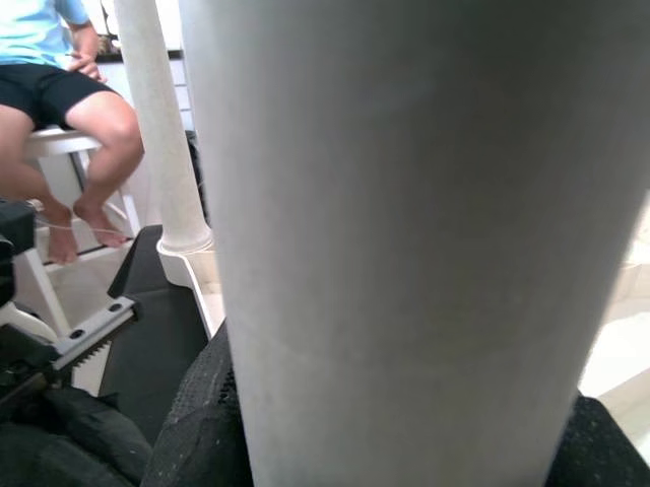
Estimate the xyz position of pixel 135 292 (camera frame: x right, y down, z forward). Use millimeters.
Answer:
(-185, 53, 402)

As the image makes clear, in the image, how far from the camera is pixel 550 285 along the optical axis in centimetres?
4.6

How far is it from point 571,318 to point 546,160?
21mm

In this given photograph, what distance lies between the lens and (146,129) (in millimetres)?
367

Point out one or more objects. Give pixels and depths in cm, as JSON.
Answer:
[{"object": "person", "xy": [61, 91], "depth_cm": 98.0}]

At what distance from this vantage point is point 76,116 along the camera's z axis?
984 millimetres

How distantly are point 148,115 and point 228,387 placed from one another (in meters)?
0.355

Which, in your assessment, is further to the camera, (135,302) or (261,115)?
(135,302)

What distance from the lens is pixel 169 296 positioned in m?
0.393

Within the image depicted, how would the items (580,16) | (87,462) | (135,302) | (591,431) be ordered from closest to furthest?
(580,16)
(591,431)
(87,462)
(135,302)

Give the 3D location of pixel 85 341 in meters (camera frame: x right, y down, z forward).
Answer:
(-0.101, 0.043, 0.174)

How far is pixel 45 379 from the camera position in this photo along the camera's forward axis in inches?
6.23

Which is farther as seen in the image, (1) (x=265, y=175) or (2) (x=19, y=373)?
(2) (x=19, y=373)

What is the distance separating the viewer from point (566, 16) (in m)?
0.034

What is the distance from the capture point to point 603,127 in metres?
0.038

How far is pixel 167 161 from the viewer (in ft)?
1.232

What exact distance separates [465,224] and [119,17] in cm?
38.5

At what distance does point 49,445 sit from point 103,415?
1.8cm
